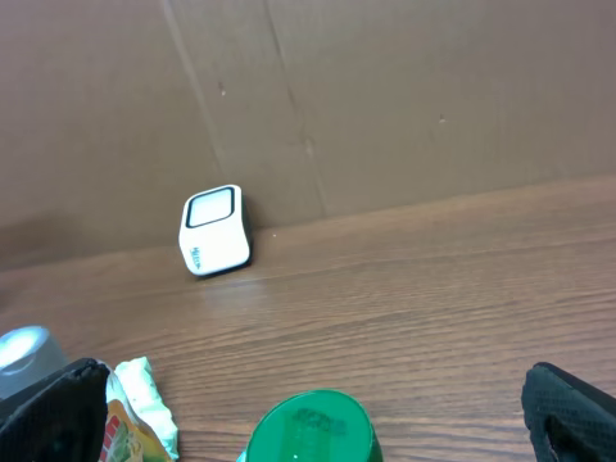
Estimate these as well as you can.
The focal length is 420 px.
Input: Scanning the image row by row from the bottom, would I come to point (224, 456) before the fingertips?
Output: Yes
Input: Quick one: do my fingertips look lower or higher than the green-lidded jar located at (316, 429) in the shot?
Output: Higher
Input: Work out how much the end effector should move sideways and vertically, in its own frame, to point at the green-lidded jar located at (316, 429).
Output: 0.005 metres left, 0.108 metres down
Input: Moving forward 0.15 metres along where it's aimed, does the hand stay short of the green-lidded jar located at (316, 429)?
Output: No
